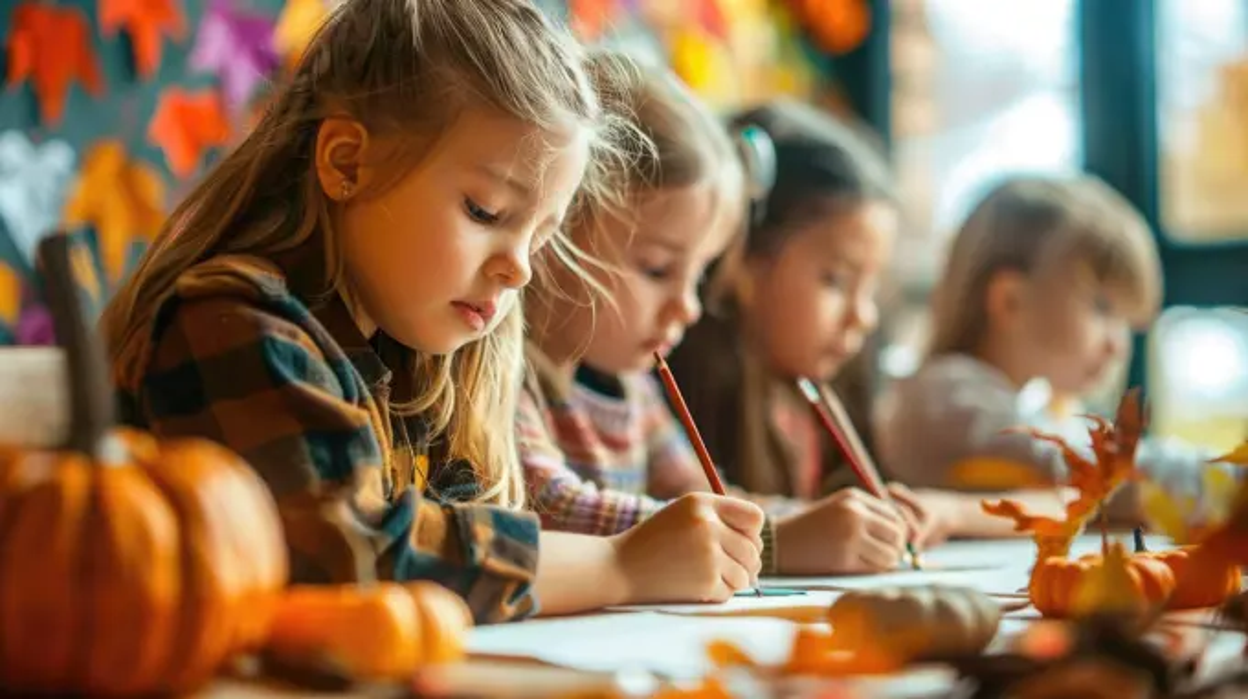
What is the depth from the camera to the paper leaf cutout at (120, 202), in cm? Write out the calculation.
Edge pixels: (164, 183), (101, 259)
True span parallel to the image plane ≈ 12.7 cm
Span in pixels = √((164 − 101)² + (259 − 183)²) = 99 px
Focal length ≈ 1550 px
Depth = focal length × true span / span in pixels = 1550 × 12.7 / 99 = 198.8 cm
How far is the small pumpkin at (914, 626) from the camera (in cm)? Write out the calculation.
Edge pixels: (831, 628), (1001, 615)
True span parallel to the image plane ≈ 8.7 cm
Span in pixels = √((1001 − 831)² + (628 − 615)²) = 170 px
Depth = focal length × true span / span in pixels = 1550 × 8.7 / 170 = 79.3 cm
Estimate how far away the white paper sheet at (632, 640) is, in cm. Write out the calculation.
Edge pixels: (471, 634), (789, 650)
True span parallel to the image plane ≈ 17.2 cm
Span in pixels = √((789 − 471)² + (650 − 634)²) = 318 px
Depth = focal length × true span / span in pixels = 1550 × 17.2 / 318 = 83.8 cm
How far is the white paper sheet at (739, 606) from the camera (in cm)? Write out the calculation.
Edge pixels: (609, 609), (823, 614)
True span parallel to the image plane ≈ 14.2 cm
Span in pixels = √((823 − 609)² + (614 − 609)²) = 214 px
Depth = focal length × true span / span in pixels = 1550 × 14.2 / 214 = 102.9 cm
